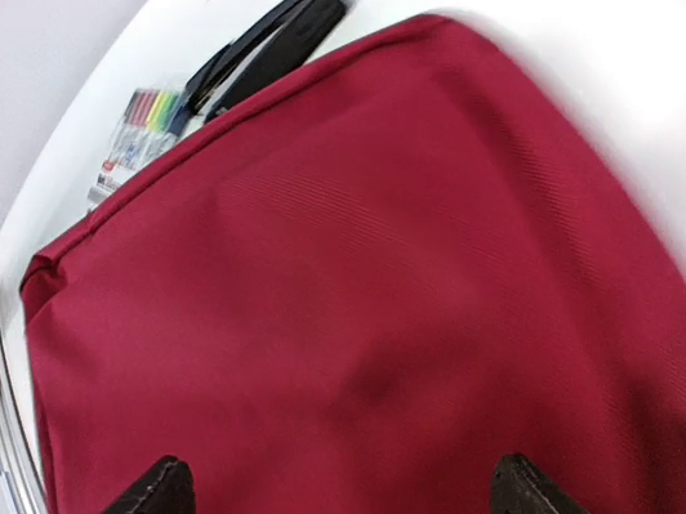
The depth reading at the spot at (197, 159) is 11.2 inches.
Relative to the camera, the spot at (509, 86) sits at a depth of 8.3 inches.
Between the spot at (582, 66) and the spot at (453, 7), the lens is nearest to the spot at (582, 66).
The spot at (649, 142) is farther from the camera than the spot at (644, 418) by 1.9 inches.
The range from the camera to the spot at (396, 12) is 11.5 inches.
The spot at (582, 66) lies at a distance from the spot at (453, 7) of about 4.1 inches.
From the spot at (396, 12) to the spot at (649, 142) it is 7.8 inches.
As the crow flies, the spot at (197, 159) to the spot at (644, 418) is 11.6 inches.
